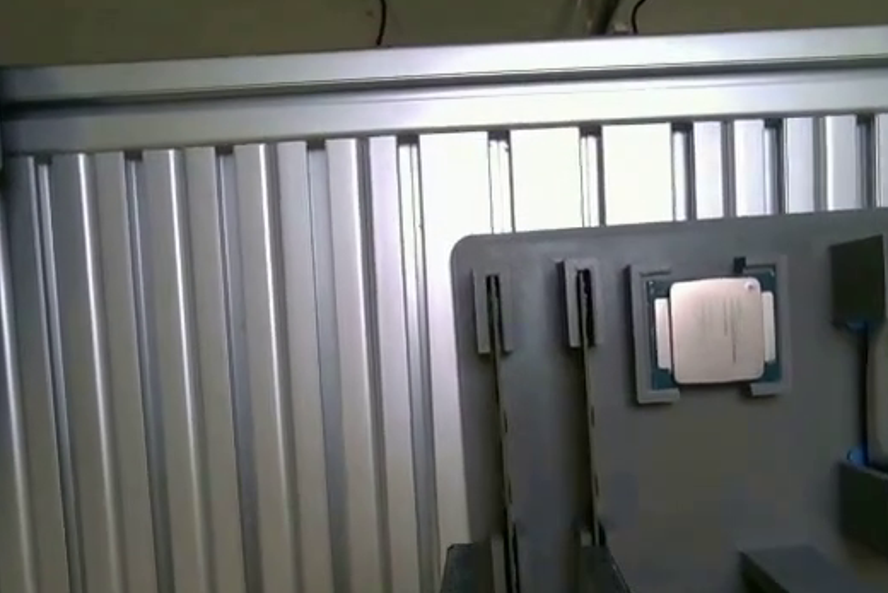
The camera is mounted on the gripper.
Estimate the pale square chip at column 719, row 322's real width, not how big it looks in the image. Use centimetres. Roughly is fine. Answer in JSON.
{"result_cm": 4}
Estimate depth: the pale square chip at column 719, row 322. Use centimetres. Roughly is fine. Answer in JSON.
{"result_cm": 27}
